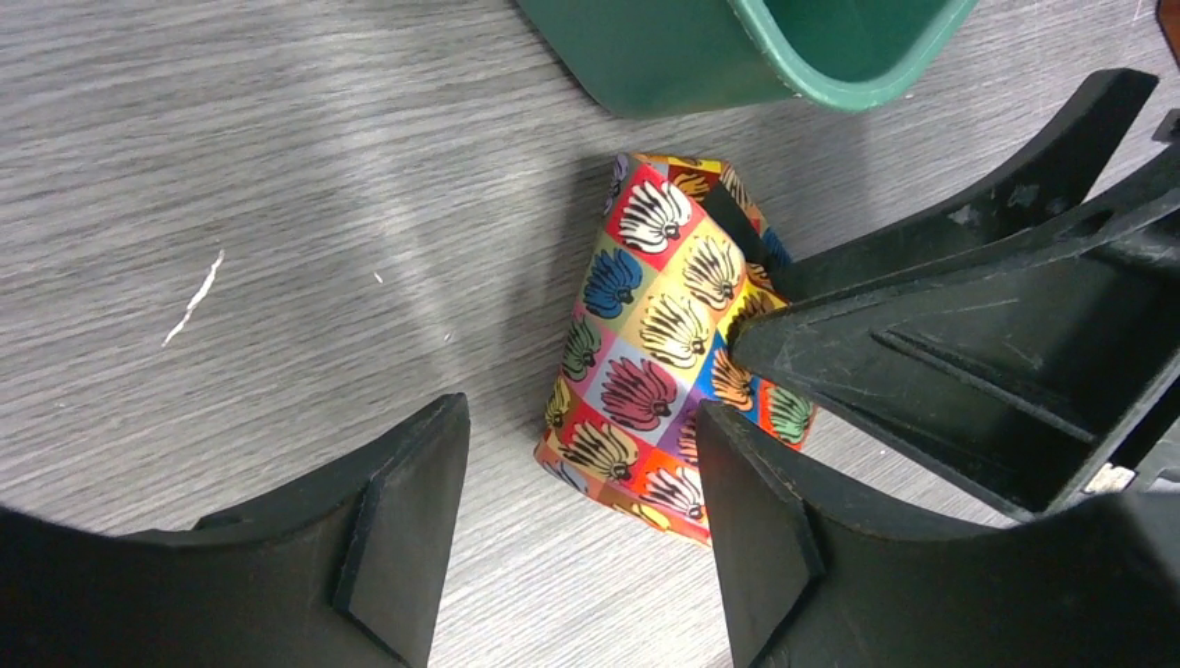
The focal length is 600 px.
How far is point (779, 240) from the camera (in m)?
0.220
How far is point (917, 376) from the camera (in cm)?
14.6
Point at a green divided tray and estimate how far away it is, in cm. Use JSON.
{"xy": [665, 56], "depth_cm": 13.0}
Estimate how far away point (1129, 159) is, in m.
0.315
